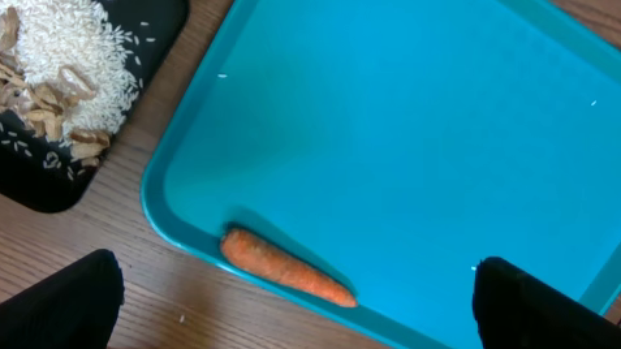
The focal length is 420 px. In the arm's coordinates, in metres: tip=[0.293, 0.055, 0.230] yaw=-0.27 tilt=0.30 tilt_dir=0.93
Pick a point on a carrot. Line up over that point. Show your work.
Carrot: pixel (250, 253)
Spot straight below the gripper: (263, 113)
Gap right in the image ≈ -0.010 m
Gap up in the image ≈ -0.101 m
Image right, in the arm's axes = (cos(yaw), sin(yaw)) = (cos(-0.27), sin(-0.27)) = (0.964, -0.267)
Image up, in the arm's axes = (-sin(yaw), cos(yaw)) = (0.267, 0.964)
Move = gap right × image right + gap up × image up = -0.010 × (0.964, -0.267) + (-0.101) × (0.267, 0.964) = (-0.037, -0.095) m
New position = tip + move = (0.293, 0.055) + (-0.037, -0.095) = (0.256, -0.040) m
Distance to move = √((-0.037)² + (-0.095)²) = 0.102 m
Lined up already (within 0.02 m)? 0.102 ≥ 0.02, so no
